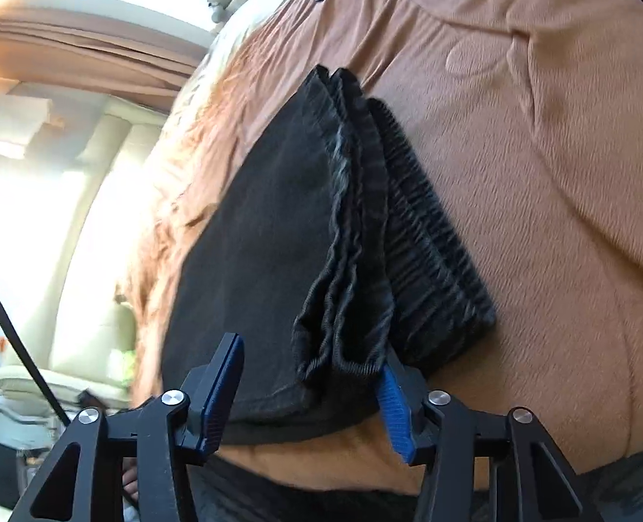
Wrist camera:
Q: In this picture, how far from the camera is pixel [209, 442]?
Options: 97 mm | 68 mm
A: 68 mm
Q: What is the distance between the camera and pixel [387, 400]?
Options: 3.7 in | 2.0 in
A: 3.7 in
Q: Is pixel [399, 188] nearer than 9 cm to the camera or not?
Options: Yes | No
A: No
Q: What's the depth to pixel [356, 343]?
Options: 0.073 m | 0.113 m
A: 0.113 m
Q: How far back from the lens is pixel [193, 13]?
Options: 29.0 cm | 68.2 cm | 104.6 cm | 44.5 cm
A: 104.6 cm
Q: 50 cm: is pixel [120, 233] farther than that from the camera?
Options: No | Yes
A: Yes
